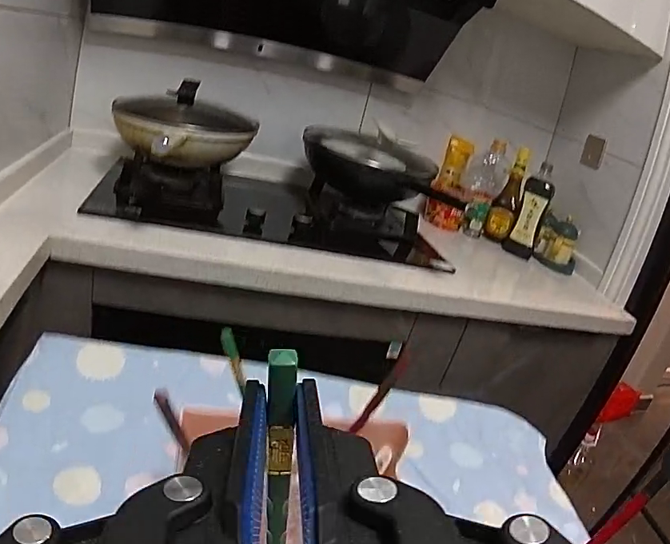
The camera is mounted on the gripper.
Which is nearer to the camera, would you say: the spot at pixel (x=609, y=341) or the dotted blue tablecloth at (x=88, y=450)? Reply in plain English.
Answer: The dotted blue tablecloth at (x=88, y=450), by the look of it.
